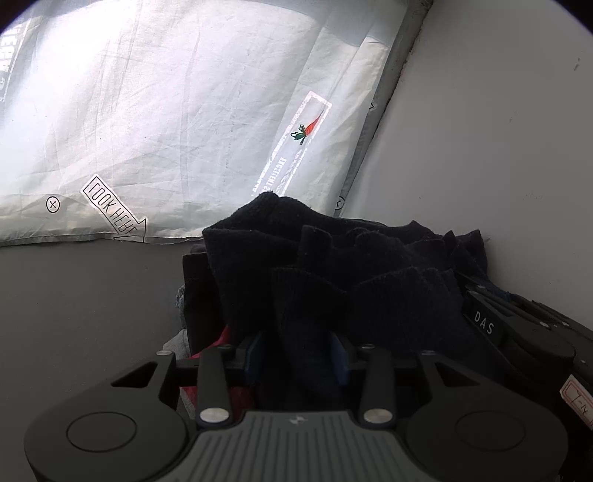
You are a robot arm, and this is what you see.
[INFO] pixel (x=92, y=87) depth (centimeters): 21.7
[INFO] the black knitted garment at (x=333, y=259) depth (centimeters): 14.1
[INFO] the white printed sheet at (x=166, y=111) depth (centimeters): 28.8
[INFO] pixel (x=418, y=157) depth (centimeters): 32.4
